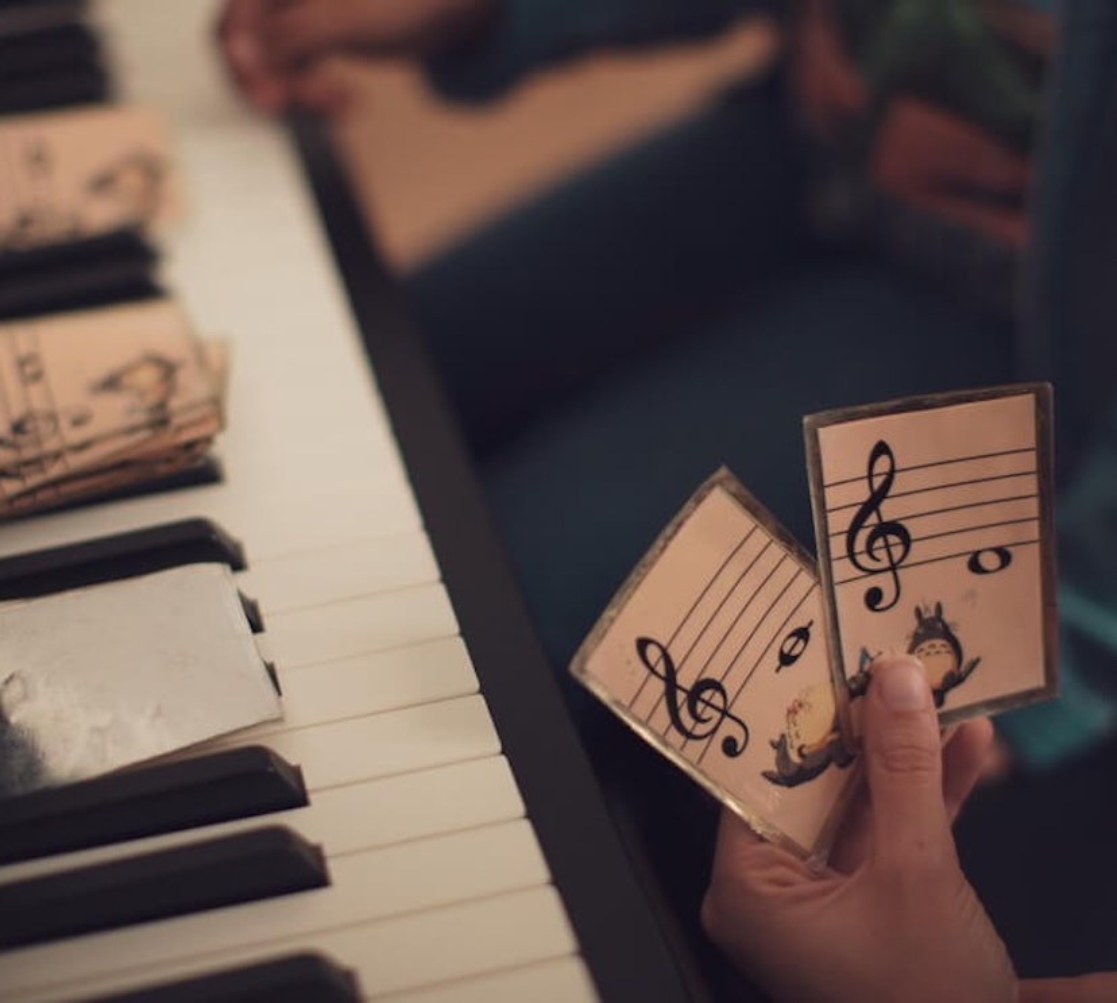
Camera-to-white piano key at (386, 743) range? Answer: Around 19.0 in.
